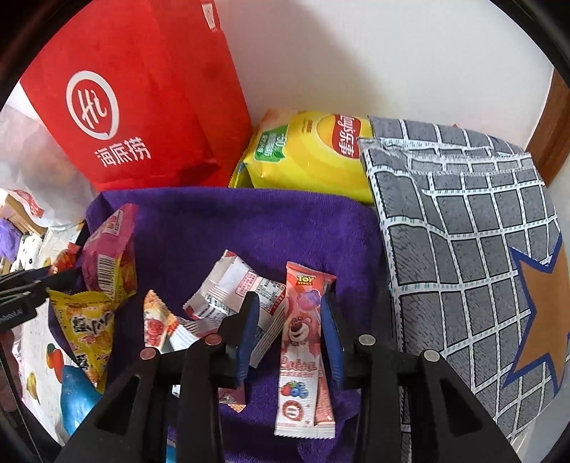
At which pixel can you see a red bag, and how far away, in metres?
(142, 92), 0.113 metres

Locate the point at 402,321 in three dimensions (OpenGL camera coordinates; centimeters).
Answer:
(6.5, -4.9, -10.2)

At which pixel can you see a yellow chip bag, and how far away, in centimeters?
[314, 152], 19.2 centimeters

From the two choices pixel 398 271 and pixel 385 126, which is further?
pixel 385 126

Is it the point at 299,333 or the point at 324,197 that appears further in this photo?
the point at 324,197

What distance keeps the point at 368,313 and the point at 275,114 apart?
218 mm

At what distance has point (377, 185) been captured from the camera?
14.0 cm

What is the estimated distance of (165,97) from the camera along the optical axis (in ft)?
0.390

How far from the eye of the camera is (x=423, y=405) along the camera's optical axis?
4.3 cm

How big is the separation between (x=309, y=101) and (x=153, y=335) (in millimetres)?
274

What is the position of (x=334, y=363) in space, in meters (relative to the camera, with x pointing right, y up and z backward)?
(0.019, -0.051, -0.073)

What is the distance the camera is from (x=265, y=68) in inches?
7.91

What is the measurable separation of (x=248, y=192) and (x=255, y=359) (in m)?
0.134

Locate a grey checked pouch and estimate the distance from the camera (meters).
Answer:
[464, 227], 0.147 meters

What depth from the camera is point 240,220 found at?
0.643 ft

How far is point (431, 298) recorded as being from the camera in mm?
103

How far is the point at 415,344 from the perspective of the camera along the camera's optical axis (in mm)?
93

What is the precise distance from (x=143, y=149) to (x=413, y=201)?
0.761 feet

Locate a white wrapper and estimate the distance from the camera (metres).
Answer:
(235, 288), 0.154 metres

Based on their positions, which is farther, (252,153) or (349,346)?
(252,153)

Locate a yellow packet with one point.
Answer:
[89, 327]

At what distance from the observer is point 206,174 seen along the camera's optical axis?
19.2 cm

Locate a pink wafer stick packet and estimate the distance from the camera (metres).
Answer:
[303,352], 0.113 metres
